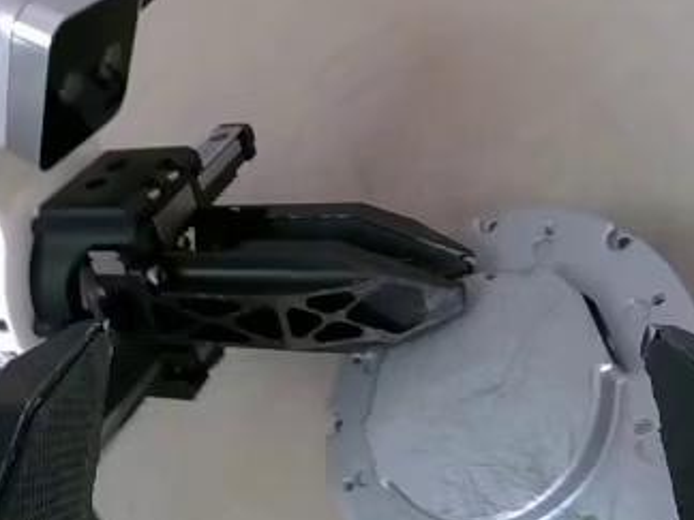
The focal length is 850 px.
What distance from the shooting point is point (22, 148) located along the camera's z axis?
181mm

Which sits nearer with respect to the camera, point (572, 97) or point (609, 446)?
point (609, 446)

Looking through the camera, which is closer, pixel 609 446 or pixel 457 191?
pixel 609 446

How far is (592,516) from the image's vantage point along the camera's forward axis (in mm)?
175

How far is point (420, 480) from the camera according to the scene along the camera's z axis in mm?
196

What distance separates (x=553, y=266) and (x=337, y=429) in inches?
2.69

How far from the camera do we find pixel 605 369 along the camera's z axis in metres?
0.178

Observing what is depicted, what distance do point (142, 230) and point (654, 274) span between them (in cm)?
11.4

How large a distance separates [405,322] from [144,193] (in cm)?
6.9

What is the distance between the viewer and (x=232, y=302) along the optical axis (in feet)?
0.635

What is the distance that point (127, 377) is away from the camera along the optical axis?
20.2 cm

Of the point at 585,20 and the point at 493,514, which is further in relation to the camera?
the point at 585,20

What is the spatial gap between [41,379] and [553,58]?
22.3cm

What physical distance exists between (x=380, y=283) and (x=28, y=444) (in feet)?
0.395

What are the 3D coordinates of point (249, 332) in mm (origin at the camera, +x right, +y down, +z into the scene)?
(-23, 17, 199)

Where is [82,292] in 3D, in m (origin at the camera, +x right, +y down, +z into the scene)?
(-0.063, 0.008, 0.199)

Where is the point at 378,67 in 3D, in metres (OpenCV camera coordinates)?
(0.011, -0.073, 0.319)

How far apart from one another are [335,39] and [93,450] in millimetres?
274

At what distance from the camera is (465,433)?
193mm

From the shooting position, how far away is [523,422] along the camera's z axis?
0.608 ft

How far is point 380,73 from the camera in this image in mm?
317
